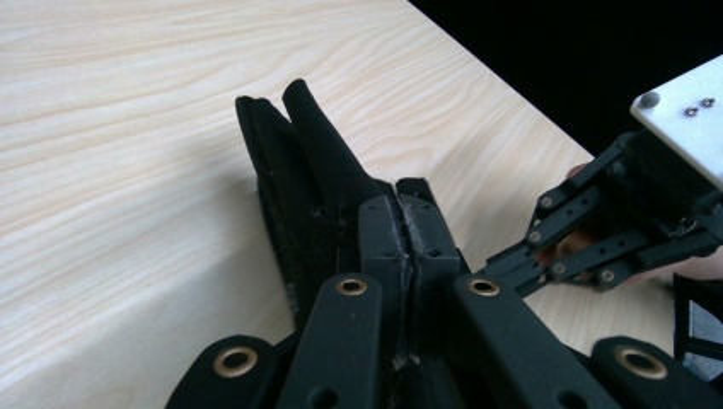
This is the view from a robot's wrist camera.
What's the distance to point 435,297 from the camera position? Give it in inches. Somewhere near 3.2 inches.
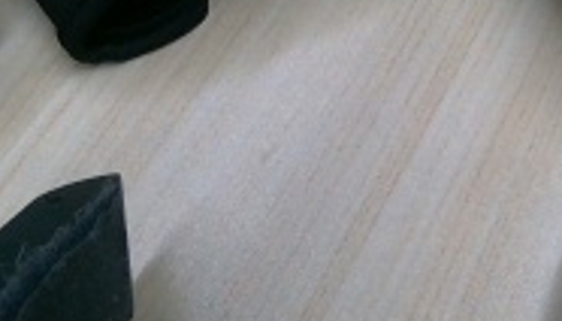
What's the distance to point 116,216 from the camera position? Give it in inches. Somewhere near 3.4 inches.
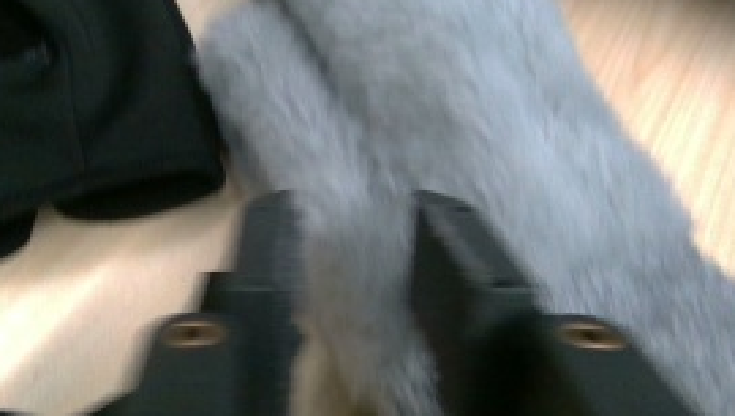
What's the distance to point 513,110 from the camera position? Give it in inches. Somewhere near 6.6 inches.
